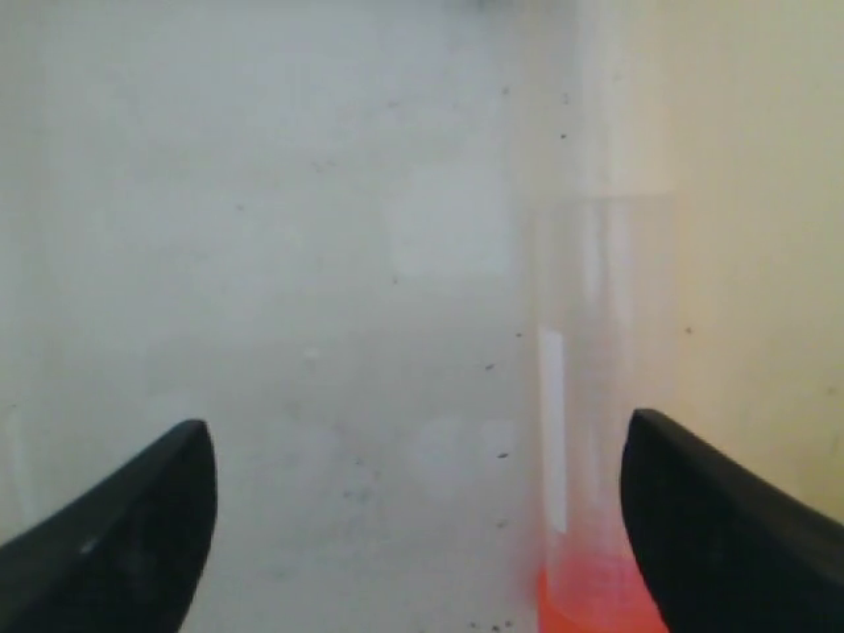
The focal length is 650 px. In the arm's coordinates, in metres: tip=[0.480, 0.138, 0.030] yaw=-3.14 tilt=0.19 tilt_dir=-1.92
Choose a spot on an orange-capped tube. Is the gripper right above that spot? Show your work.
Orange-capped tube: at (567, 396)
Going straight down, the gripper lands at: (405, 398)
Error right in the image ≈ 0.039 m
Error up in the image ≈ 0.001 m
Image right, in the arm's axes = (cos(yaw), sin(yaw)) = (cos(-3.14), sin(-3.14)) = (-1.000, -0.002)
Image up, in the arm's axes = (-sin(yaw), cos(yaw)) = (0.002, -1.000)
Move = error right × image right + error up × image up = 0.039 × (-1.000, -0.002) + 0.001 × (0.002, -1.000) = (-0.039, -0.001) m
Target = tip + move = (0.480, 0.138) + (-0.039, -0.001) = (0.441, 0.137) m
Length of the move = √((-0.039)² + (-0.001)²) = 0.039 m
Lined up (within 0.02 m)? 0.039 ≥ 0.02, so no
